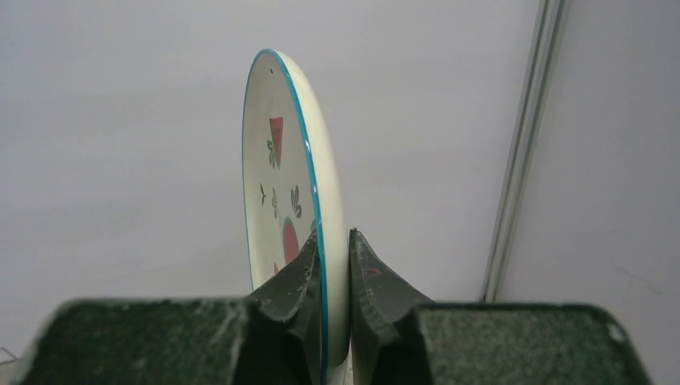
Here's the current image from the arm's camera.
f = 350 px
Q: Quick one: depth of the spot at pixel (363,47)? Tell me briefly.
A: Maybe 515 millimeters.
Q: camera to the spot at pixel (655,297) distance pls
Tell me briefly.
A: Somewhere near 460 millimeters.
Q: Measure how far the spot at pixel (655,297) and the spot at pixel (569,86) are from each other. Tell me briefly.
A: Roughly 331 millimeters in a straight line.
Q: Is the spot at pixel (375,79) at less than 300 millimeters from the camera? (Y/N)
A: N.
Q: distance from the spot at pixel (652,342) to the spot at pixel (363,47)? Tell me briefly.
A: Roughly 591 millimeters in a straight line.
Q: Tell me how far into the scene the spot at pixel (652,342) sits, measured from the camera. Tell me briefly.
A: Its depth is about 472 millimeters.
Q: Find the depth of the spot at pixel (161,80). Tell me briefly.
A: I'd estimate 468 millimeters.
